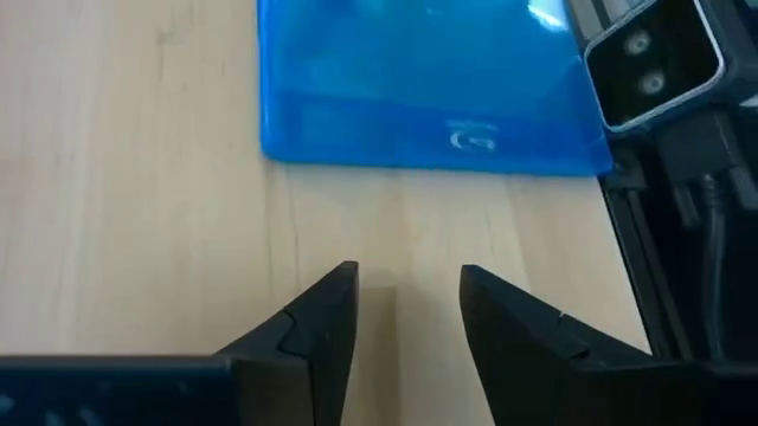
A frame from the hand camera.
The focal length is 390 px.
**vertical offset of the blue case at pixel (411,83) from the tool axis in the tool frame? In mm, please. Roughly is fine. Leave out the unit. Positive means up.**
53

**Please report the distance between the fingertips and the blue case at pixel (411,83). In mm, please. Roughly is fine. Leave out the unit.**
74

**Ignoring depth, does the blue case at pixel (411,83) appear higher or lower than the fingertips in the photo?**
higher

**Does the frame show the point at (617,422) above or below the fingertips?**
below

